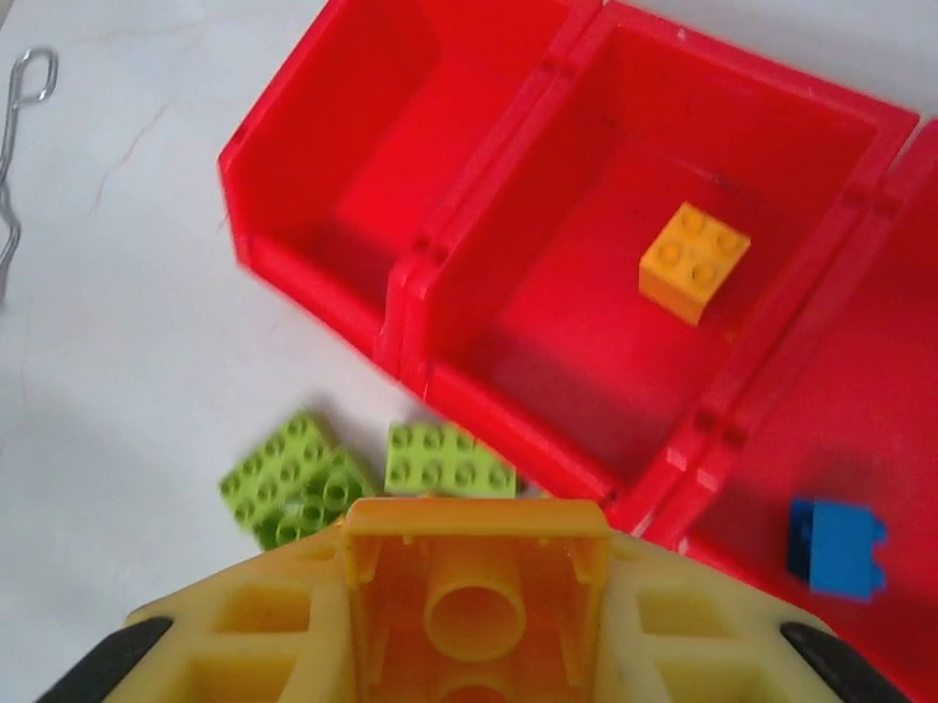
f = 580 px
**Question:** Looking at the picture, what's the actual width of the yellow lego located at (695, 252), in centimeters? Return JSON.
**Answer:** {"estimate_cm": 3.2}

**Question:** How far back from the lens is the yellow lego located at (695, 252), in centimeters? Return JSON.
**Answer:** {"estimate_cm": 23.6}

**Question:** Estimate depth: the small blue lego located at (831, 535). Report lengths in centimeters. Return JSON.
**Answer:** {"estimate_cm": 20.8}

